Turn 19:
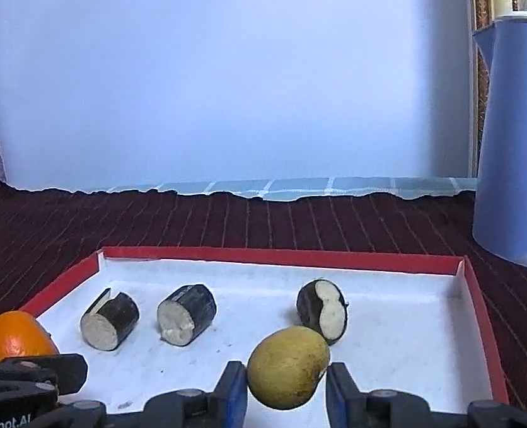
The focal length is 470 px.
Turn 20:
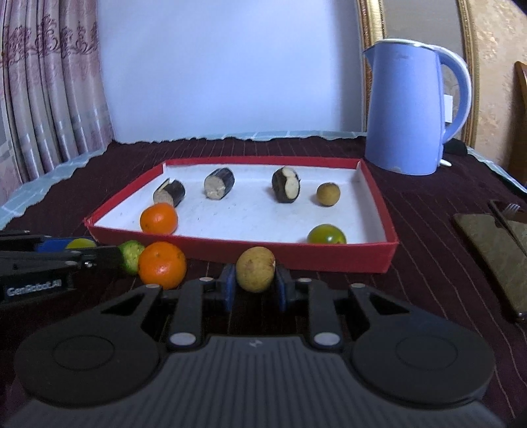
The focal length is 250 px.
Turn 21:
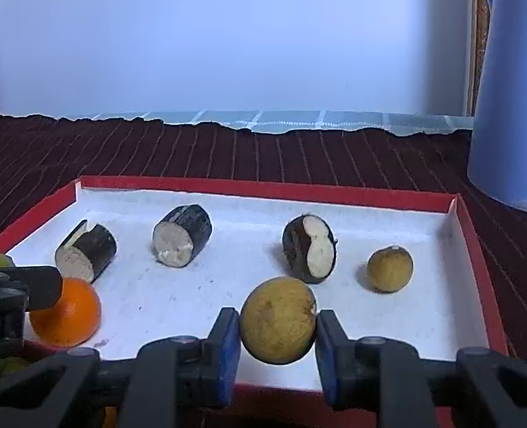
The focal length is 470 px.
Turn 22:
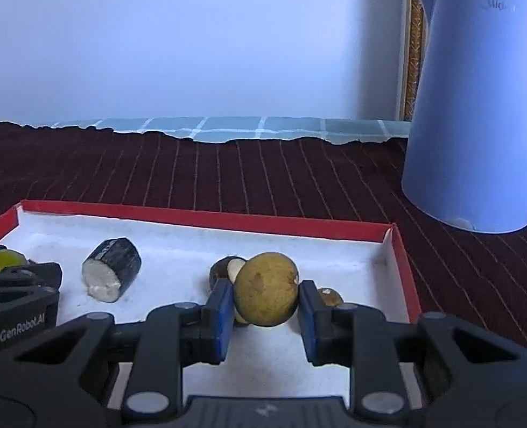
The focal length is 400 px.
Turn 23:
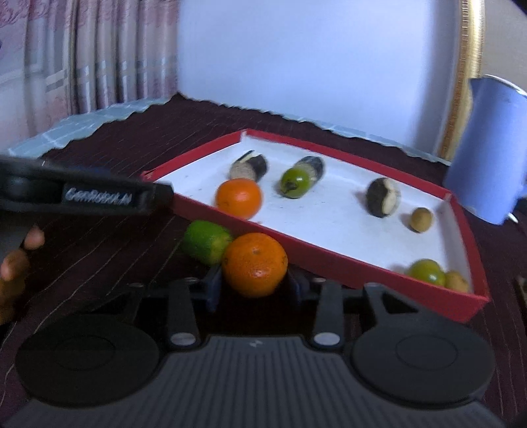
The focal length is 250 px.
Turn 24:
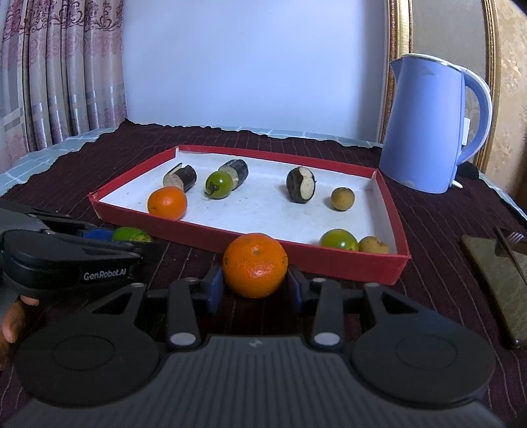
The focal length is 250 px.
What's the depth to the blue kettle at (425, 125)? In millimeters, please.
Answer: It's about 309mm away.
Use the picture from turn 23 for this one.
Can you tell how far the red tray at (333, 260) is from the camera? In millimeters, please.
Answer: Maybe 156mm.
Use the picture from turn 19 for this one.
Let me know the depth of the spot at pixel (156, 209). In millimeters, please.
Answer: I'd say 610mm.
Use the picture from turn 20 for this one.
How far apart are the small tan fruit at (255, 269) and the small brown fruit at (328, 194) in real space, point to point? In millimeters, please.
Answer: About 172mm, straight-line.
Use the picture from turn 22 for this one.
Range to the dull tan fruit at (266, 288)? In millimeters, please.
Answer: 130mm, roughly.
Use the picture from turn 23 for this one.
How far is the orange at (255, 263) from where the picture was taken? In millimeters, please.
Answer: I'd estimate 126mm.
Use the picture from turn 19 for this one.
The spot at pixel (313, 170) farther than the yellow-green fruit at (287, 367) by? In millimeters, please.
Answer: Something like 802mm.
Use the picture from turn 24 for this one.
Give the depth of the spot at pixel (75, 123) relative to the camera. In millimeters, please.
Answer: I'd estimate 842mm.
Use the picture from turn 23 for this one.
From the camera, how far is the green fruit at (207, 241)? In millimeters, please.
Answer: It's about 159mm away.
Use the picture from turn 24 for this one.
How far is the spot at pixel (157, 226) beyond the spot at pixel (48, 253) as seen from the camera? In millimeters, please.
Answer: Around 126mm deeper.
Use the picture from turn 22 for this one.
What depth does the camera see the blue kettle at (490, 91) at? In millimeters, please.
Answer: I'd estimate 279mm.
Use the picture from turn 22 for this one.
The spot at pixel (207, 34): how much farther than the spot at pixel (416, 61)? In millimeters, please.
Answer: Roughly 167mm.
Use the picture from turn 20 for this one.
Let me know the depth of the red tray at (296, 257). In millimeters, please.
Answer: 185mm, roughly.
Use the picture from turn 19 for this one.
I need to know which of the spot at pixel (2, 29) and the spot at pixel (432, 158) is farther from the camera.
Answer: Looks like the spot at pixel (2, 29).
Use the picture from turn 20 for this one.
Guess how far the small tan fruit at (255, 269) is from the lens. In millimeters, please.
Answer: Roughly 127mm.
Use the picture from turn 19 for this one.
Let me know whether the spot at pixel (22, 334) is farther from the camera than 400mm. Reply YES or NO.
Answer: NO
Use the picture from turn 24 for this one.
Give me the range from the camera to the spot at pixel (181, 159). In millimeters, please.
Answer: Estimated at 383mm.
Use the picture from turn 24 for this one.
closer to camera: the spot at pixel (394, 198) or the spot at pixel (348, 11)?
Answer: The spot at pixel (394, 198).
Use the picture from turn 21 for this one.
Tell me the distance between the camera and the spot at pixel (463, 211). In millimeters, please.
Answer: 303mm, roughly.
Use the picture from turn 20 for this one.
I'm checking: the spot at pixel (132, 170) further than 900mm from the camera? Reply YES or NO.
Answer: NO
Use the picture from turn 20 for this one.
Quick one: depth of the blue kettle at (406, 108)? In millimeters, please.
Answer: The camera is 317mm from the blue kettle at (406, 108).
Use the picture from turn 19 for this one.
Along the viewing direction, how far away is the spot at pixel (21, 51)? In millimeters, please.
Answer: Close to 1062mm.
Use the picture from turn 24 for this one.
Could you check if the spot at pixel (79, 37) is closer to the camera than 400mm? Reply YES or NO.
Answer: NO
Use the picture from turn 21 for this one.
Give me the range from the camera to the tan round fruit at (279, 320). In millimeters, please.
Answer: Roughly 127mm from the viewpoint.
